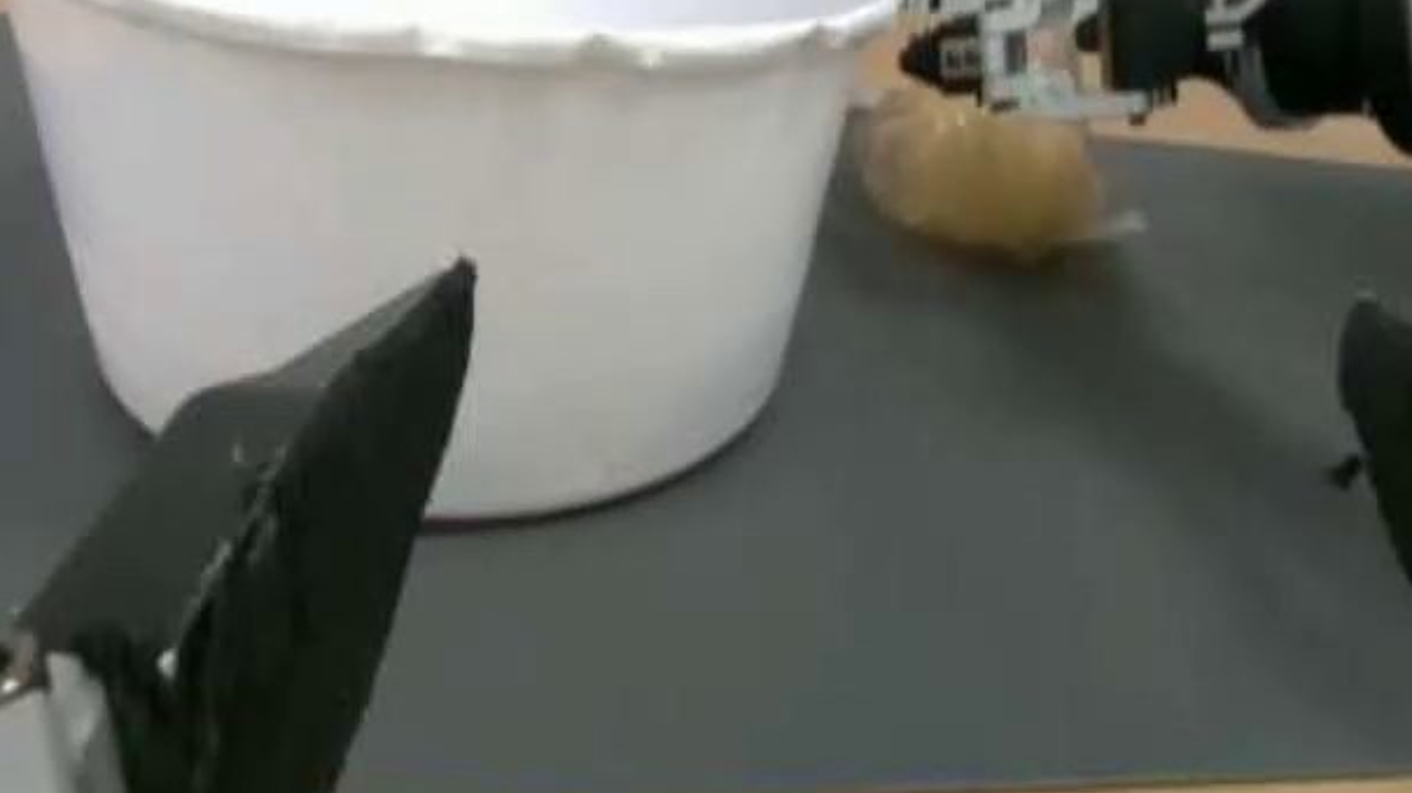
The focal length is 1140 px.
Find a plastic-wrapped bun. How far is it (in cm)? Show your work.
Pixel: (969, 176)
Opposite edges: (861, 147), (1099, 205)
Size in the image = √((1099 - 861)² + (205 - 147)²) = 245 px
Actual size ≈ 9.8 cm
Depth = focal length × actual size / size in the image = 1140 × 9.8 / 245 = 45.6 cm
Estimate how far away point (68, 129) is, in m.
0.250
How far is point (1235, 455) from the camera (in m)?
0.391
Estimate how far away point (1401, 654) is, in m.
0.320
